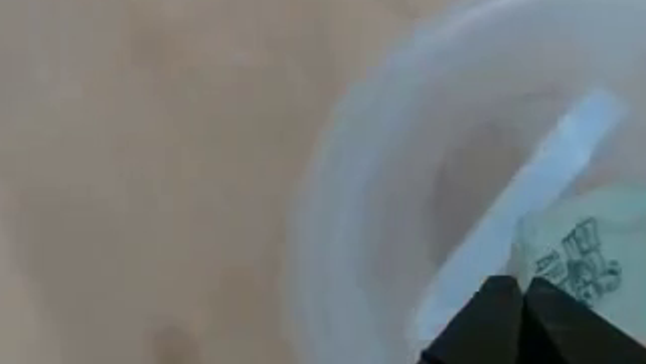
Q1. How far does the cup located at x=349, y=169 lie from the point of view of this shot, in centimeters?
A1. 17.4

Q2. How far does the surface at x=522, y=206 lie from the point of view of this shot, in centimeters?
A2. 16.4

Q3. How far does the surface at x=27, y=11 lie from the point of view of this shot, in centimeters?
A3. 19.0

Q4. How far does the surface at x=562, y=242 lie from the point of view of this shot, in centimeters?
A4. 16.1

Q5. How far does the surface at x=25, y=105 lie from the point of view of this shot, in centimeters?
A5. 19.2

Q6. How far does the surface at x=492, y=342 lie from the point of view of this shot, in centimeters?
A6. 7.7

